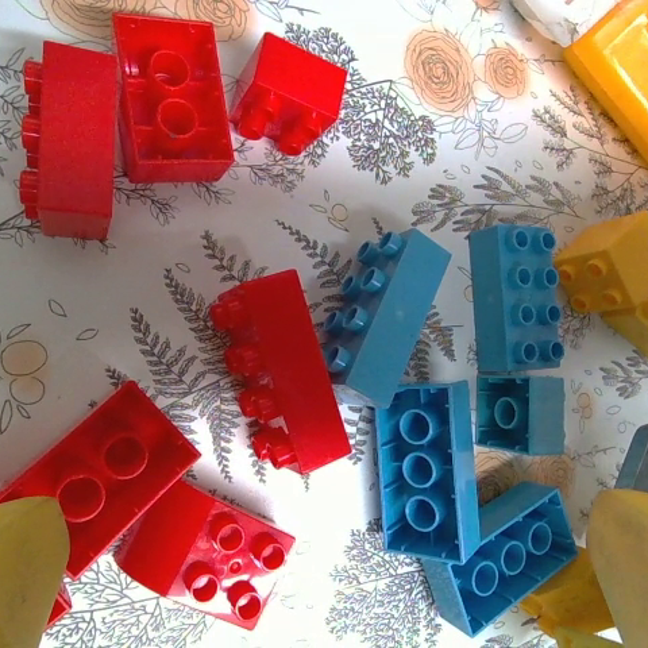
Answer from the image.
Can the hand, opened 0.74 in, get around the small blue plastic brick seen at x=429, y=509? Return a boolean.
False
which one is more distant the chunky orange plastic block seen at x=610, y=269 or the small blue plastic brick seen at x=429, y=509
The chunky orange plastic block
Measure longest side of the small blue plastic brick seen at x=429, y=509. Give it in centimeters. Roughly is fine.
6 cm
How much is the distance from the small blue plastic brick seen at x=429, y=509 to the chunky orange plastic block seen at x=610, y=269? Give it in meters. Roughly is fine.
0.14 m
